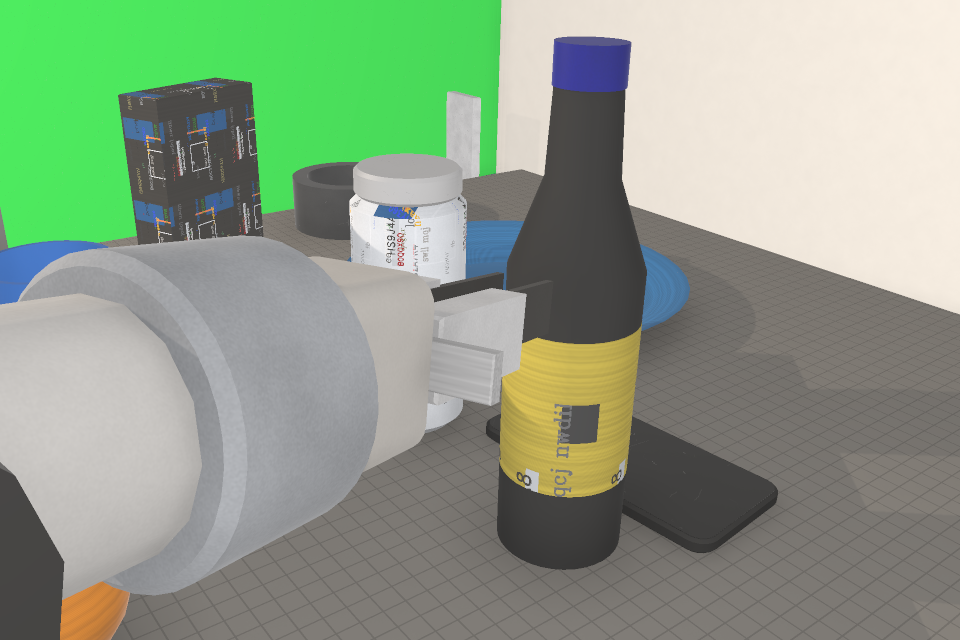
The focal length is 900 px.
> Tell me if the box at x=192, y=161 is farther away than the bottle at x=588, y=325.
yes
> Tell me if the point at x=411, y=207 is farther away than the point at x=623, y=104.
yes
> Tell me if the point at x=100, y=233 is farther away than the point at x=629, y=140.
no
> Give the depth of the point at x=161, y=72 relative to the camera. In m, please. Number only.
3.11
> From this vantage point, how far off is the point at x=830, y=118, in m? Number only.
2.98
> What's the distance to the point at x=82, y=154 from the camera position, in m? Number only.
3.03
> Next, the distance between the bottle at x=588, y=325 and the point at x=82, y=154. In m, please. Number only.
3.05
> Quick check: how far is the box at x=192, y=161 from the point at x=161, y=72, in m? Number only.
2.73
